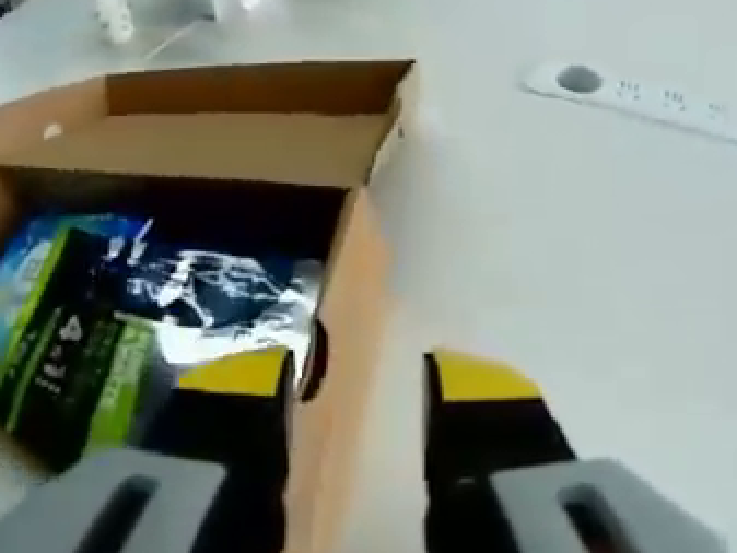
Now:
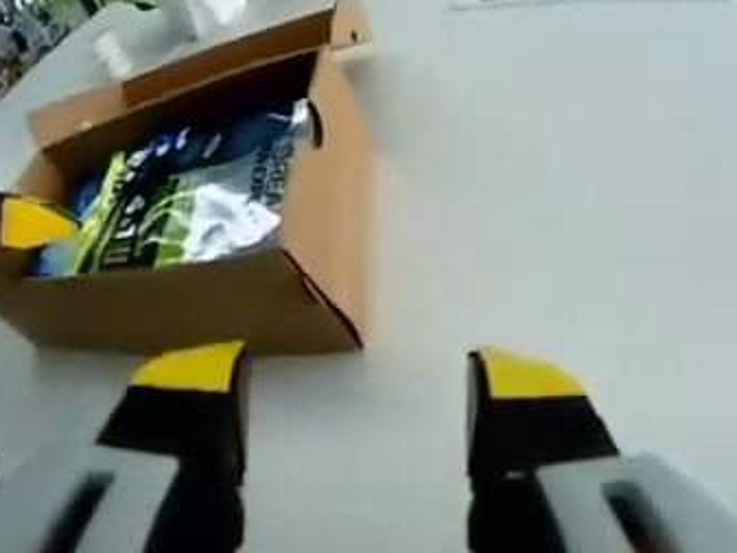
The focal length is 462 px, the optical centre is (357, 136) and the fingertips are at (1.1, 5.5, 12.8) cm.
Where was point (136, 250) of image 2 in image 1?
[73, 385]
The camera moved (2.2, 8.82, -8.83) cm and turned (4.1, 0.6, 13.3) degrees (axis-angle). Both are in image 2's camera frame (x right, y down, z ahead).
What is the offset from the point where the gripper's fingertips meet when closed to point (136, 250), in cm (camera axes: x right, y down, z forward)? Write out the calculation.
In image 1: (73, 385)
Lens distortion: too large to triangulate
Depth by eye ≈ 22.1 cm
Right of the camera ≈ -11.8 cm
Down from the camera ≈ 6.1 cm
Offset = (right, down, depth) - fingertips = (-11.8, 6.1, 22.1) - (1.1, 5.5, 12.8) = (-12.9, 0.6, 9.3) cm
Is that point where the fingertips would close? no
